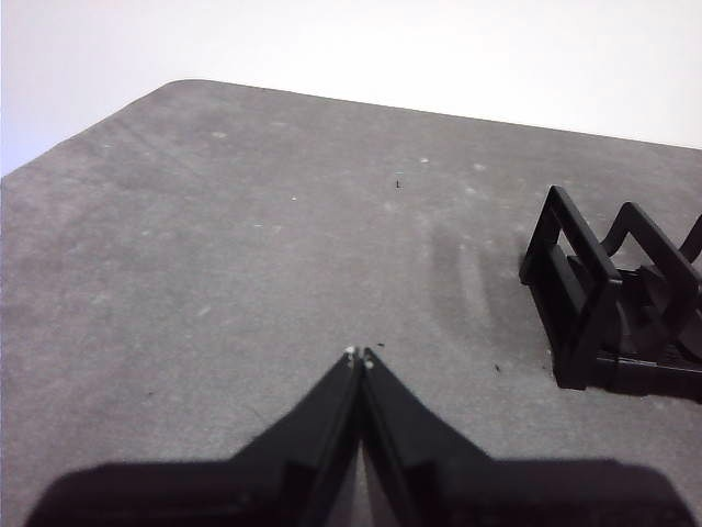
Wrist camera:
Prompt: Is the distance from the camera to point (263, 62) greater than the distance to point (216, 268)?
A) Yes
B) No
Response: A)

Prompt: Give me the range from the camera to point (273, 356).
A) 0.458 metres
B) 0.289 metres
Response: B)

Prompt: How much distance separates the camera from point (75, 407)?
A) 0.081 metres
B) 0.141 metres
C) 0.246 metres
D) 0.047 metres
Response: C)

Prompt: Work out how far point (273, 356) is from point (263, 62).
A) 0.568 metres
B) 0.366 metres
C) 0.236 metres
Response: A)

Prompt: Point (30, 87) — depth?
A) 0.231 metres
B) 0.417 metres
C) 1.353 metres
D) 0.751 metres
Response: D)

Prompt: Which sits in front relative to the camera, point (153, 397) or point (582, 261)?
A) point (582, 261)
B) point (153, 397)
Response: B)

